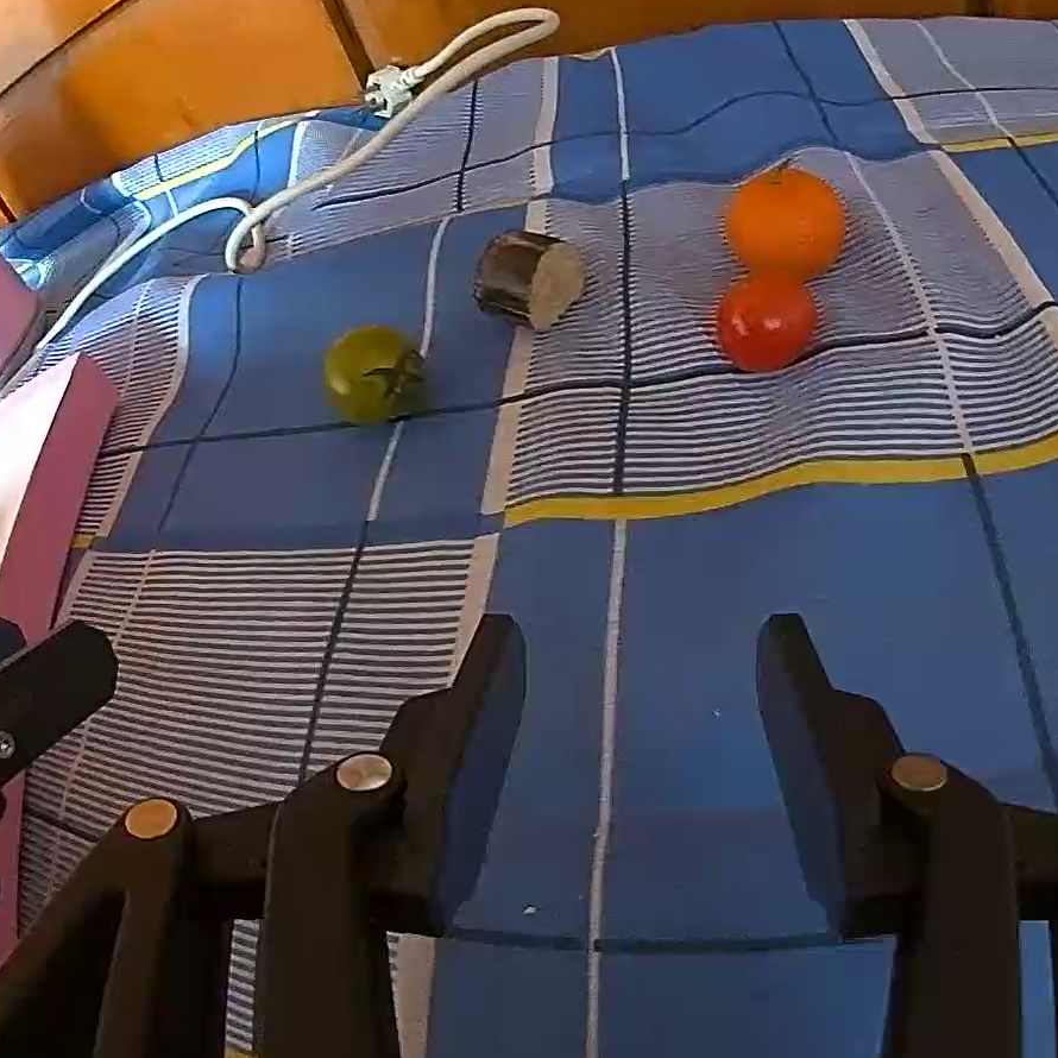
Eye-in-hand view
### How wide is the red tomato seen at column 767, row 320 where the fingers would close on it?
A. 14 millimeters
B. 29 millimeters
B

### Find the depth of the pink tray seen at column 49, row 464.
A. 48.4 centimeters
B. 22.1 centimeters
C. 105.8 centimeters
B

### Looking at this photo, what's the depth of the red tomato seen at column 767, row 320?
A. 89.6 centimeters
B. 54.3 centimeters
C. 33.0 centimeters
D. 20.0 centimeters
D

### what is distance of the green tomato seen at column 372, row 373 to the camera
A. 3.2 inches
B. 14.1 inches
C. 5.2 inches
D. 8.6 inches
D

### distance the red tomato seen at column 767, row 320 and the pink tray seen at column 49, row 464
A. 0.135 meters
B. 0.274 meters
B

